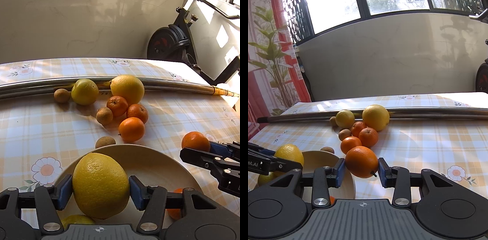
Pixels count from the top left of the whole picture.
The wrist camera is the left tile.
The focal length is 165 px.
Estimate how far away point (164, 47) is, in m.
1.069
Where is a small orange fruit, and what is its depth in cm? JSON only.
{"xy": [175, 214], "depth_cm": 15.6}
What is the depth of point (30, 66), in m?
0.363
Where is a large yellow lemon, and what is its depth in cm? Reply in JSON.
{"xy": [101, 185], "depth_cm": 11.6}
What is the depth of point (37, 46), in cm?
114.1
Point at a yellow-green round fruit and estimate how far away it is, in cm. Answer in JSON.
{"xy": [84, 91], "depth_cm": 26.0}
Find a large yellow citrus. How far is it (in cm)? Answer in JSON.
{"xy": [127, 88], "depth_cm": 27.2}
